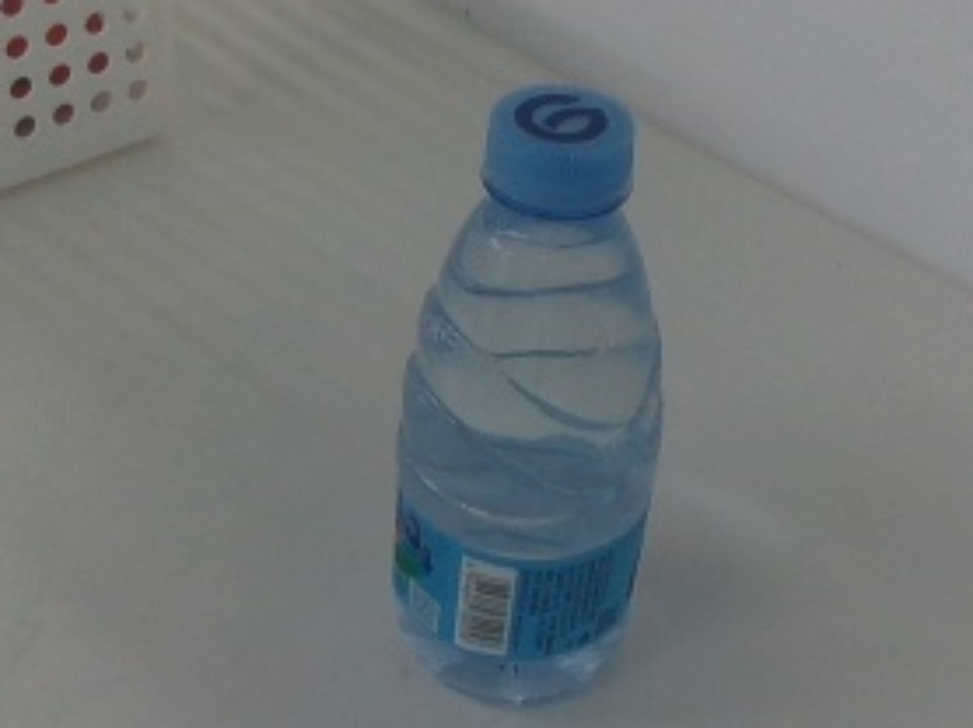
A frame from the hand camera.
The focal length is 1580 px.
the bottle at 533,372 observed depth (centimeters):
35
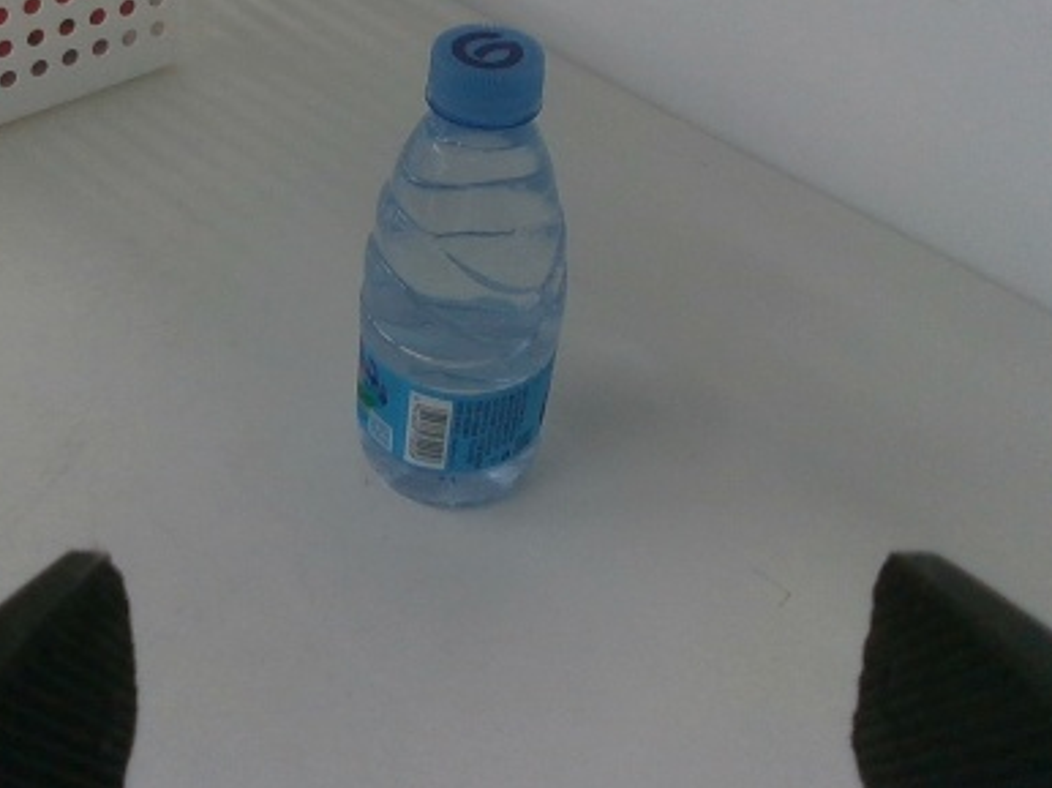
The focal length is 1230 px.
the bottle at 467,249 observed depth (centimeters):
35
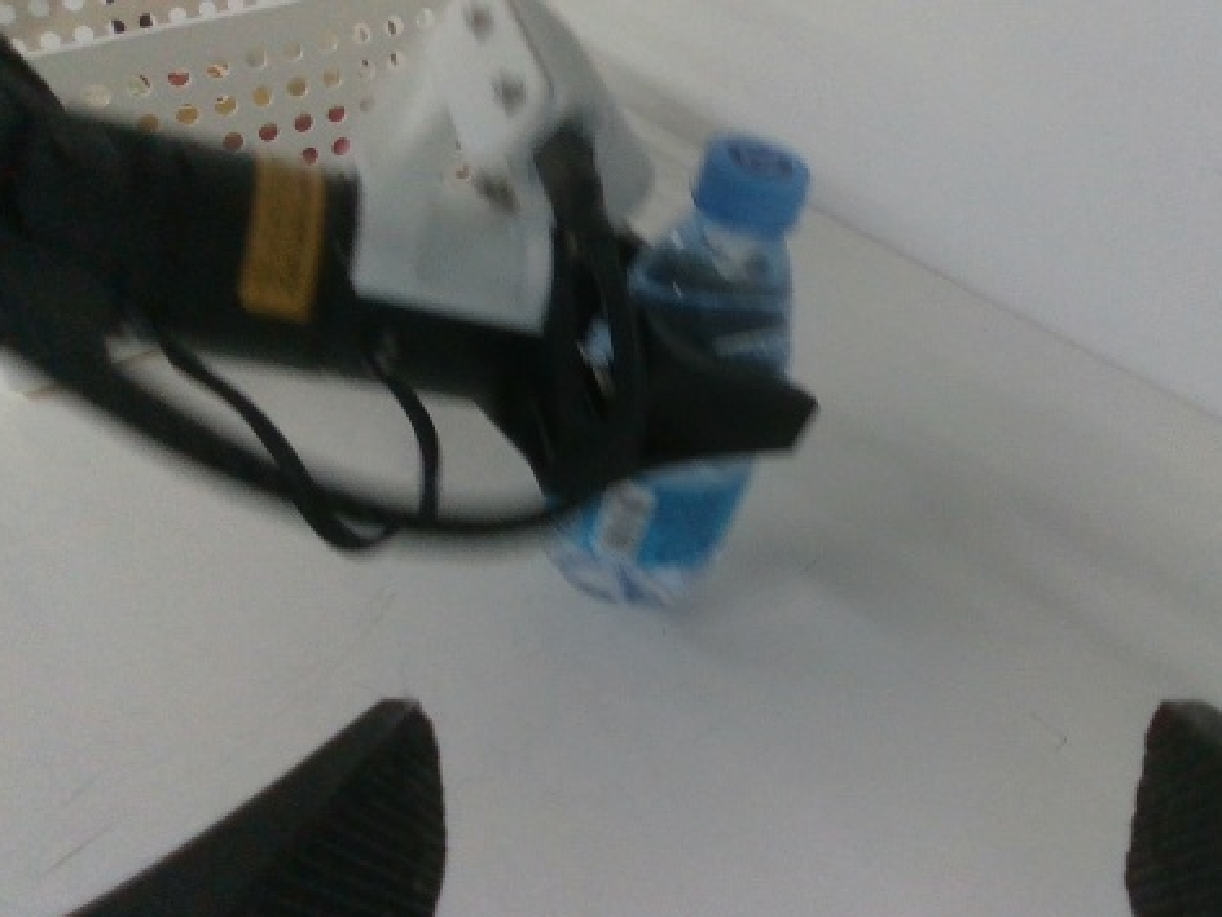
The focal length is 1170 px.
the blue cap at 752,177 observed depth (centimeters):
32
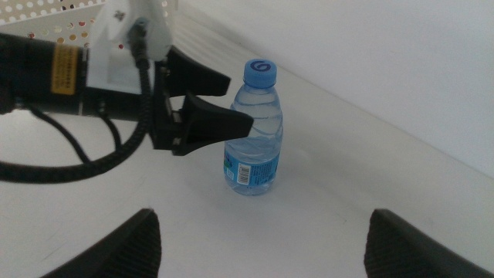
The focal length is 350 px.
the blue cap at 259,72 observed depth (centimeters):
32
